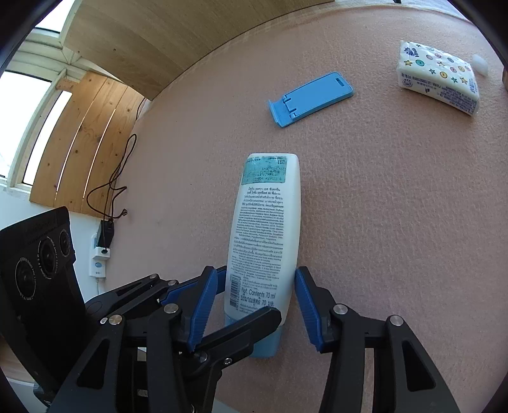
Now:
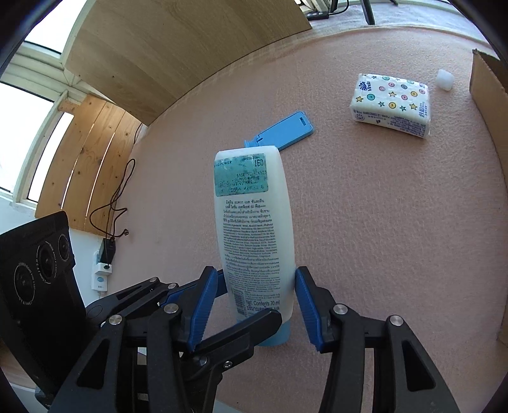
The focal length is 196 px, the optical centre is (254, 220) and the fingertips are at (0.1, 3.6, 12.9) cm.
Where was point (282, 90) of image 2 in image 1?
[309, 52]
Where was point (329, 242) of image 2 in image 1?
[382, 223]
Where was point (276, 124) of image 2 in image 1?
[307, 84]
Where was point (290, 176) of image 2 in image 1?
[330, 140]
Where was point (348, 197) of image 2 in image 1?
[402, 170]
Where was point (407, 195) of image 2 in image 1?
[463, 174]
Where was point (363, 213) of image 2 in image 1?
[421, 190]
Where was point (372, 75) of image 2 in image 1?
[415, 43]
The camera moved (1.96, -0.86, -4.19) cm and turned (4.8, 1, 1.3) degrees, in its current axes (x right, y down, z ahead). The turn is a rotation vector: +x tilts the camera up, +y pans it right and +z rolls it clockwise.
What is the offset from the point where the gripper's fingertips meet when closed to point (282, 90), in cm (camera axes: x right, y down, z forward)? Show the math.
In image 1: (309, 52)
Lens distortion: too large to triangulate
Estimated depth ~ 21.5 cm
Right of the camera ~ 3.6 cm
Down from the camera ~ -17.1 cm
Offset = (right, down, depth) - fingertips = (3.6, -17.1, 21.5) - (0.1, 3.6, 12.9) = (3.5, -20.7, 8.6) cm
Would the fingertips close on that exact spot? no
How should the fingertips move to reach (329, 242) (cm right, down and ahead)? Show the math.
In image 1: (382, 223)
Lens distortion: too large to triangulate
Estimated depth ~ 14.7 cm
Right of the camera ~ 5.9 cm
Down from the camera ~ 1.7 cm
Offset = (right, down, depth) - fingertips = (5.9, 1.7, 14.7) - (0.1, 3.6, 12.9) = (5.8, -1.9, 1.8) cm
Would the fingertips close on that exact spot? no
